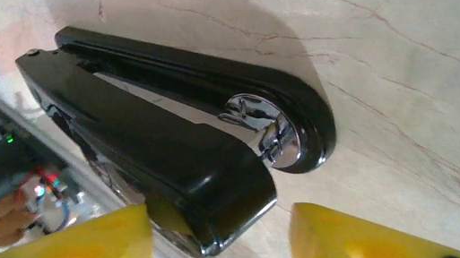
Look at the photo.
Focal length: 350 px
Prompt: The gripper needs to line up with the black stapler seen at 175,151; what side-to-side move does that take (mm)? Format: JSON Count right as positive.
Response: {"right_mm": -12}

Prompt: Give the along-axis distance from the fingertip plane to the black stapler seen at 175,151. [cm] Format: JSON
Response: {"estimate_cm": 0.8}

